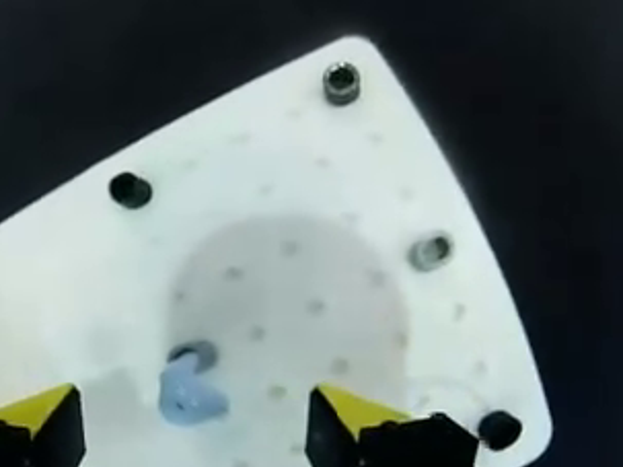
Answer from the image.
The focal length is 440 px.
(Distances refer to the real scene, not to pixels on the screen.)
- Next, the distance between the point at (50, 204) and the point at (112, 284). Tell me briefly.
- Somewhere around 0.044 m.
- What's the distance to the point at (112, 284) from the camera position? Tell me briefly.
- The depth is 0.137 m.
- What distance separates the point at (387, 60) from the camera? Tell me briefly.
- Somewhere near 0.149 m.
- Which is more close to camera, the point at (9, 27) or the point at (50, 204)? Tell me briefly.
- The point at (50, 204) is closer.
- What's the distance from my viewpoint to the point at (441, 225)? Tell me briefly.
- Its depth is about 0.131 m.
